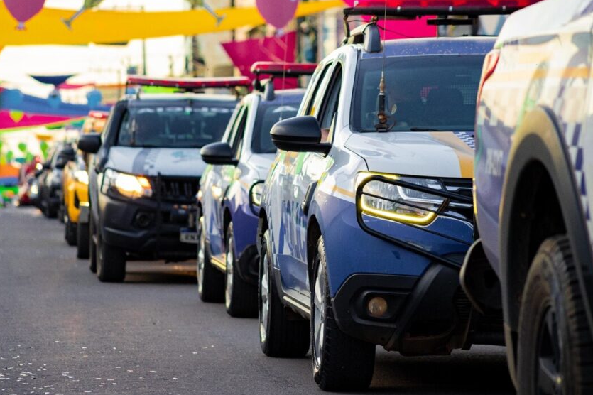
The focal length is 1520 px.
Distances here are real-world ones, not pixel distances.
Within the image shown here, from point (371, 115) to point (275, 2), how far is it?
1968 cm

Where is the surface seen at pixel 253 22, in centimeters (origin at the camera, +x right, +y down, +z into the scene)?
(-89, -360, 3113)

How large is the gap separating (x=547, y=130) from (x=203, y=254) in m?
9.69

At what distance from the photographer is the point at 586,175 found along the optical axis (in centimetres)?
392

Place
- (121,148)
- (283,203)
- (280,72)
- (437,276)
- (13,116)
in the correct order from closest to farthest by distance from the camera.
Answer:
(437,276) < (283,203) < (280,72) < (121,148) < (13,116)

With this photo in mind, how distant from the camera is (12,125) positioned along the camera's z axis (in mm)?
76168

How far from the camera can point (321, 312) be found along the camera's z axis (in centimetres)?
772

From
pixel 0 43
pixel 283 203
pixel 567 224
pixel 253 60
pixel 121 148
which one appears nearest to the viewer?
pixel 567 224

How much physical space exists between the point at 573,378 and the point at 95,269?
14092 mm

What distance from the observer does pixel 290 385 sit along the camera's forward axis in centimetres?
815

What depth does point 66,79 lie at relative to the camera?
57.8 metres

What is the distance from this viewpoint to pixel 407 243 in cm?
717

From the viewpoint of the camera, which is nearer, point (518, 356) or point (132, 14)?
point (518, 356)

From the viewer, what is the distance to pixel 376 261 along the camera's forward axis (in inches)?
283

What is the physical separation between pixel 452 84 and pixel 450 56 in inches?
9.8

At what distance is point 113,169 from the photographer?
1609 cm

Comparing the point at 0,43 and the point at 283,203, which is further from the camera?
the point at 0,43

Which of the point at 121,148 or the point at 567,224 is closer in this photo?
the point at 567,224

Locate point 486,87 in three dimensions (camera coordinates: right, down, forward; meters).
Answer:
(0.66, -0.38, 5.28)

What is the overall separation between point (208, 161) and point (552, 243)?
8287 millimetres

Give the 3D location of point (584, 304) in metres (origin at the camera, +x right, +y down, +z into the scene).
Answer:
(0.75, 0.28, 3.94)

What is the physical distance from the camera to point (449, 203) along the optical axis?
7.21 m
